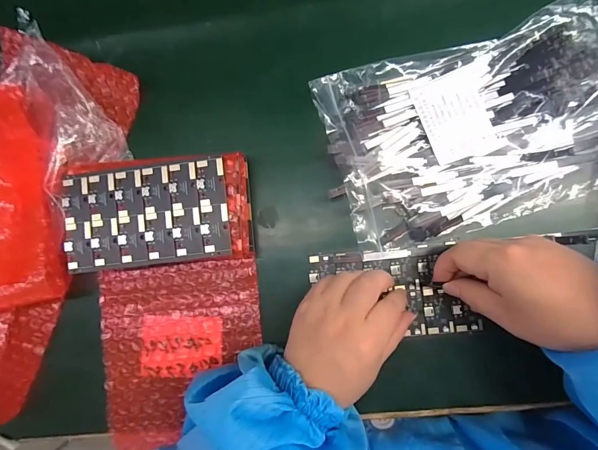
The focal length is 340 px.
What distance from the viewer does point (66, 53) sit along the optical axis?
0.310 metres

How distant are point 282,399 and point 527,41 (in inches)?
12.76

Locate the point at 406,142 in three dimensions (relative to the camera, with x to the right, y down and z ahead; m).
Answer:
(0.089, -0.068, 0.274)

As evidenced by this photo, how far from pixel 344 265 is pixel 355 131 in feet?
0.367

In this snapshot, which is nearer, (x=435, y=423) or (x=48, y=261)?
(x=435, y=423)

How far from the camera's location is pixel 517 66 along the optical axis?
0.869 feet

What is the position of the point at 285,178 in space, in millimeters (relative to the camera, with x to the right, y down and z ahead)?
(-12, -42, 303)

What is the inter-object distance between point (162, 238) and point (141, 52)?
0.165m

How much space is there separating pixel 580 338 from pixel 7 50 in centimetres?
49.4

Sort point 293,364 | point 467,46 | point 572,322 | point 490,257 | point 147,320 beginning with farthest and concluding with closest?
point 147,320
point 467,46
point 293,364
point 490,257
point 572,322

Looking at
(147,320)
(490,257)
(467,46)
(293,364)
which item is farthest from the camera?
(147,320)

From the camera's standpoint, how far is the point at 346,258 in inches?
11.17

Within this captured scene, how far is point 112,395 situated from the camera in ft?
0.981

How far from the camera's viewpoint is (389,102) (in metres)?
0.278

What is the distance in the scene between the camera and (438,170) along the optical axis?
26.8 centimetres

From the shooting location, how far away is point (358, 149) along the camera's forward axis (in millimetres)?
266

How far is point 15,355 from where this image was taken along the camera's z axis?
0.314 m

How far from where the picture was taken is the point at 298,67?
0.311 metres

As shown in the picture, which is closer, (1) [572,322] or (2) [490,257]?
(1) [572,322]

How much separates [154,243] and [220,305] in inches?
2.95

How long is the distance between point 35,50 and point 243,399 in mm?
341

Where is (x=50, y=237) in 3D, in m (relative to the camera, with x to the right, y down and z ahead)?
(-0.213, 0.011, 0.298)

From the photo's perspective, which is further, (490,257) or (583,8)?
(583,8)
